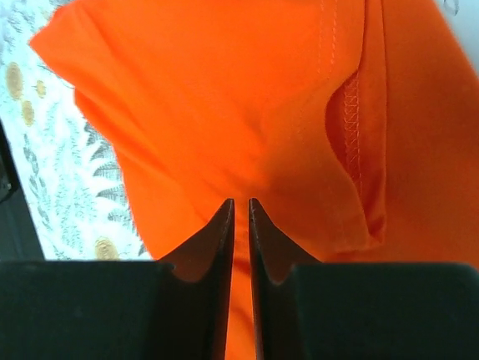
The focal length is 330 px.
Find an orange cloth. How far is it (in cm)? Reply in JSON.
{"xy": [322, 96], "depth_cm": 14.8}
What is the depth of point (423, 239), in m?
0.140
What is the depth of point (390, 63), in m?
0.140
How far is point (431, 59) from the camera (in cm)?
13.3
